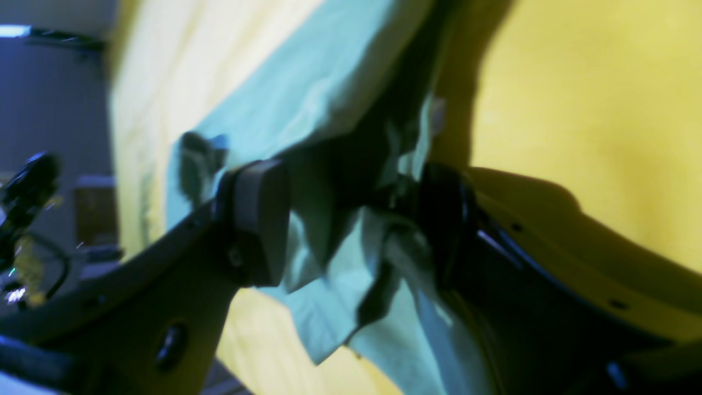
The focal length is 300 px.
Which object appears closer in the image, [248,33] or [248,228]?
[248,228]

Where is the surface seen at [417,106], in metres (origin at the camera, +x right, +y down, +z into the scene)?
(0.025, -0.035, 0.116)

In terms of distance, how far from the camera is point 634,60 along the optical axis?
0.093 meters

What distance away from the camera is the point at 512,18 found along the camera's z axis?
11.8 cm

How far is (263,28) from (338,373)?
27.0cm

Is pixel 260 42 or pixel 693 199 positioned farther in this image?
pixel 260 42

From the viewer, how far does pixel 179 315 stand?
6.8cm

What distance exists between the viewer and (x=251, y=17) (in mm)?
274

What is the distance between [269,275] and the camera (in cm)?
9.1

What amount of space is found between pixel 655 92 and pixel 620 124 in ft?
0.039

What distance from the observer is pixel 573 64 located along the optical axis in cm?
10.4

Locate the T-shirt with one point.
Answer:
[307,94]

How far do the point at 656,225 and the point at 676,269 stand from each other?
0.51 inches

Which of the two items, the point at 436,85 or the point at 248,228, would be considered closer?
the point at 248,228

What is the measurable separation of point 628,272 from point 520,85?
7.3 centimetres

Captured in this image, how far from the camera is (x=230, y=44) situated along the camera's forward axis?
11.91 inches

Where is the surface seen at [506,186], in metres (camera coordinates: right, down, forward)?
(0.058, -0.004, 0.113)

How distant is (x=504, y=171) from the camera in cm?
11.6
